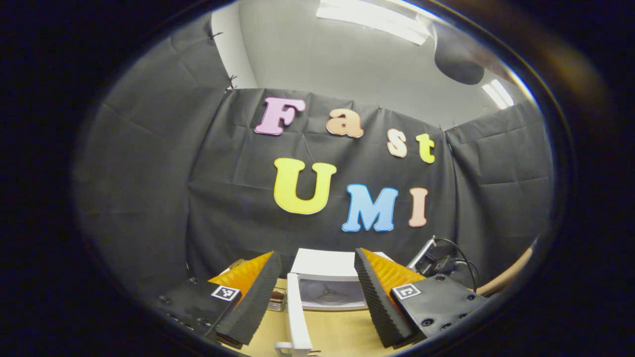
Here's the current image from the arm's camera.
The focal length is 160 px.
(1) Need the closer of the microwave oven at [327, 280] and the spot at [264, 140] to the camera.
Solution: The microwave oven at [327, 280]
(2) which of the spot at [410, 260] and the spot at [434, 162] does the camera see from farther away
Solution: The spot at [434, 162]
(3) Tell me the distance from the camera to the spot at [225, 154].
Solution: Approximately 800mm
